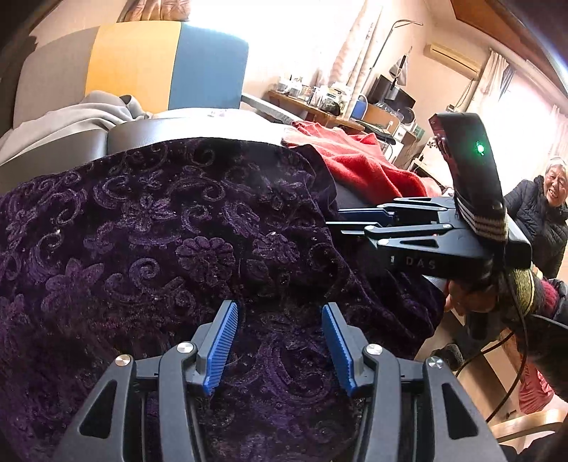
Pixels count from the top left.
Need depth of the point at (252, 210) from the camera. Roughly is fine.
Answer:
19 cm
Please tell me the depth of the point at (109, 290) as seen from the camera. Roughly is fine.
Answer:
10 cm
Distance of the point at (290, 69) from the lens? Roughly is fine.
Answer:
120 cm
I want the one farther from the camera, the point at (325, 244) or the point at (166, 309).
Answer:
the point at (325, 244)
how far between the point at (325, 244) and the point at (252, 210)
Roughly is fine.
Answer:
7 cm
